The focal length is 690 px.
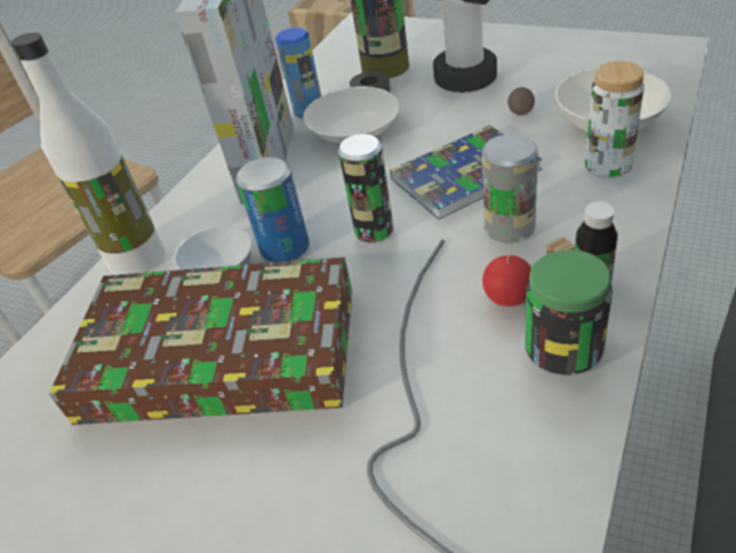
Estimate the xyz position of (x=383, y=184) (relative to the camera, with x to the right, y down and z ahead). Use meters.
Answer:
(0.020, -0.113, 0.852)

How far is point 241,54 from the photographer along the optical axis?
0.90 meters

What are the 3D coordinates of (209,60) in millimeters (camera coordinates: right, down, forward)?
(-192, -261, 865)

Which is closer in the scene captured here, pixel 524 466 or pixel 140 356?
pixel 524 466

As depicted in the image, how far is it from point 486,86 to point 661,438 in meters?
0.92

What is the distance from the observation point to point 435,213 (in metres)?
0.93

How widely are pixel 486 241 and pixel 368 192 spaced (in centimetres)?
16.4

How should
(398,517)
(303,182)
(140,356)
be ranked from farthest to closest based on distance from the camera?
(303,182) > (140,356) > (398,517)

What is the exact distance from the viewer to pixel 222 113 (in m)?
0.91

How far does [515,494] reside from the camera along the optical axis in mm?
612

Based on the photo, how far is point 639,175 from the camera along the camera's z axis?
0.93 meters

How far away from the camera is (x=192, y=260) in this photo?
2.993 ft

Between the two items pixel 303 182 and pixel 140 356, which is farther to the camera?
pixel 303 182

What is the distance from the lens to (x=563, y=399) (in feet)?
2.23

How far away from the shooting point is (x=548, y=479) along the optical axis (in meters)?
0.62

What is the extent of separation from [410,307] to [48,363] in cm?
42.5

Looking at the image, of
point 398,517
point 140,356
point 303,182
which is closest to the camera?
point 398,517

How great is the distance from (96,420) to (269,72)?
547mm

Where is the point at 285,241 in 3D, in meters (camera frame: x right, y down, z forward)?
(-0.102, -0.043, 0.873)

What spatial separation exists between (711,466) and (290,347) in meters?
0.99

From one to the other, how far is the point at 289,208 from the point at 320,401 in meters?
0.26

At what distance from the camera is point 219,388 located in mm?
699

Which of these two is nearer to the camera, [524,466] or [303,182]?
[524,466]
